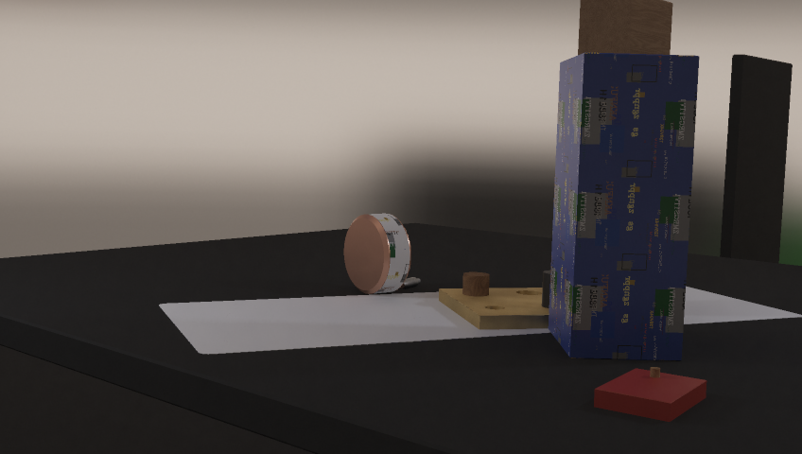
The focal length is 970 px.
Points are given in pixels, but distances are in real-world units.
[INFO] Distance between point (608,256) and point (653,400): 170 mm
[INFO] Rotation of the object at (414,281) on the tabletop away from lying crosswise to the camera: 59 degrees
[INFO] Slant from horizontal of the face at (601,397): 90 degrees
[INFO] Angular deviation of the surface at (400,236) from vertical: 31 degrees
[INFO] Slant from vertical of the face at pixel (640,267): 0 degrees
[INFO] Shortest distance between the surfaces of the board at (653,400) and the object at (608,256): 74 mm
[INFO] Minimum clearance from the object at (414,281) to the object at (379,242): 18 mm
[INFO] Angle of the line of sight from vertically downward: 84 degrees
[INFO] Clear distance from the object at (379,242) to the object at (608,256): 190 mm
